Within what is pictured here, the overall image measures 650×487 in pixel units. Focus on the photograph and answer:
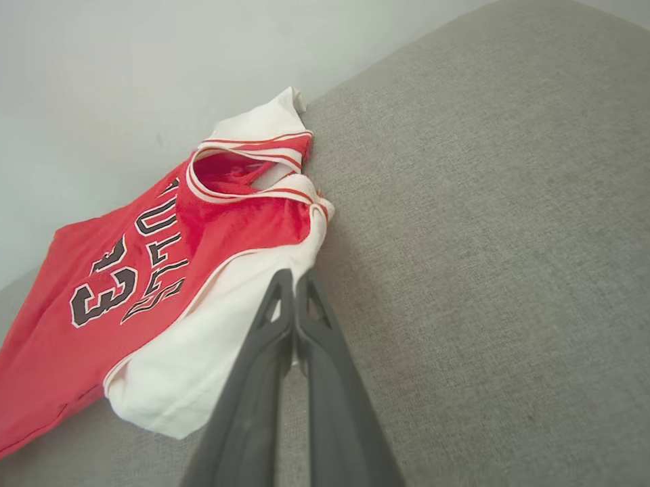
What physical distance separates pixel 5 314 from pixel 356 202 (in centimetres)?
49.3

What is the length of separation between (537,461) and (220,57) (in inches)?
20.51

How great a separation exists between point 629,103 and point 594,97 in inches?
0.80

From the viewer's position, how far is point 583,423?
0.138 m

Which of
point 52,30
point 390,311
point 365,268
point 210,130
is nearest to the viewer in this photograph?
point 390,311

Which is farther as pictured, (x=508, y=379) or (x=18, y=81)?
(x=18, y=81)

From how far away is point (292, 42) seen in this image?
0.460 meters

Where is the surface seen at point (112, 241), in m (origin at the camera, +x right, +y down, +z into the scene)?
(-0.225, -0.003, 0.339)

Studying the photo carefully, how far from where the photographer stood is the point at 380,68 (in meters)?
0.362

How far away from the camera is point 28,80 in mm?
417

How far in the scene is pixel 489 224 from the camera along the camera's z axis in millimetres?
200

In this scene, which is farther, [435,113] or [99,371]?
[435,113]

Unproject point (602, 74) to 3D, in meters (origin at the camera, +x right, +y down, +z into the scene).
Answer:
(0.191, -0.116, 0.237)

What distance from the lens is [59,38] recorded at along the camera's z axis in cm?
39.5

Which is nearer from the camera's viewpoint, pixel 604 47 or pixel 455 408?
pixel 455 408

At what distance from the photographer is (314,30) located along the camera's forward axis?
1.494ft

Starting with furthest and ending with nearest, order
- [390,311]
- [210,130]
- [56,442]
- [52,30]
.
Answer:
[210,130] → [52,30] → [56,442] → [390,311]

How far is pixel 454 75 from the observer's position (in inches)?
11.72

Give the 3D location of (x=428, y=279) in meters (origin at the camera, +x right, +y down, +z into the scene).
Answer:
(0.060, 0.021, 0.195)

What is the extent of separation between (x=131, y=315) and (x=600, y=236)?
0.318m

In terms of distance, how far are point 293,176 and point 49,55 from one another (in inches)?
16.36

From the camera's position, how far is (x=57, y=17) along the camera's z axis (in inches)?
15.02

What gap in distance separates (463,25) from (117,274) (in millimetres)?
419
